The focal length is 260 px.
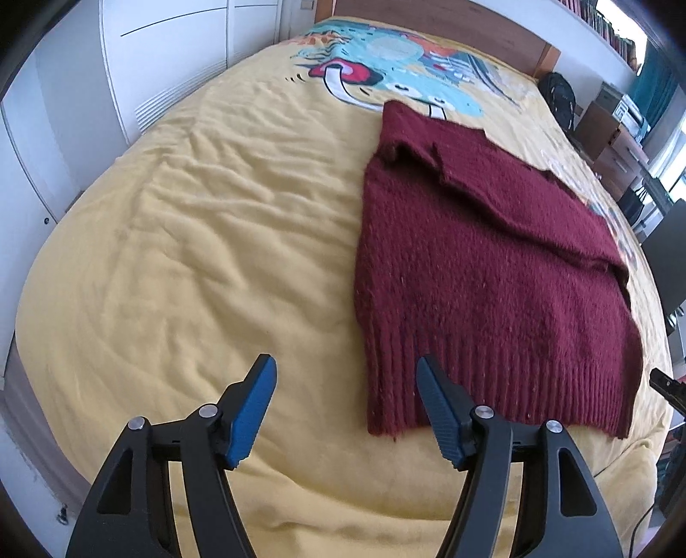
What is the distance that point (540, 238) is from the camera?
267 millimetres

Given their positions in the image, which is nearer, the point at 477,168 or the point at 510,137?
the point at 477,168

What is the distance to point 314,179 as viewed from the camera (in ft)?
0.898

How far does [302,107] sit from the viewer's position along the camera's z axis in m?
0.370

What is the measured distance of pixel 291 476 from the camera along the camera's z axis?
15.4 cm

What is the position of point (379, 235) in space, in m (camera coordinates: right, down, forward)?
(0.032, -0.047, 0.228)

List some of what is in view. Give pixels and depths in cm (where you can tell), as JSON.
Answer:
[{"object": "wooden headboard", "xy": [451, 20]}, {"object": "dark red knitted sweater", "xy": [485, 256], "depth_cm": 24.6}, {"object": "yellow bedspread", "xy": [215, 256], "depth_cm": 22.2}]

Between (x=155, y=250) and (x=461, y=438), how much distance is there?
0.288 m

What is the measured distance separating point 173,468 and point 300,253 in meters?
0.217

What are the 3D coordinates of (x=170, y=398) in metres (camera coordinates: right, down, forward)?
(-0.136, 0.086, 0.161)

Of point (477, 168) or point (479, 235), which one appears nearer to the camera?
point (479, 235)

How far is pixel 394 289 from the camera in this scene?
0.704 feet

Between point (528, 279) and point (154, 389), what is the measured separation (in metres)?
0.384

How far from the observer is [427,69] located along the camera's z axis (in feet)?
2.272

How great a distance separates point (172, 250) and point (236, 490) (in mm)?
223

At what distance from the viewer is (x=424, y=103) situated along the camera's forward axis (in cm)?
46.8

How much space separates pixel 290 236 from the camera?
0.780 ft

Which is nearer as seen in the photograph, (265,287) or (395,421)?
(395,421)
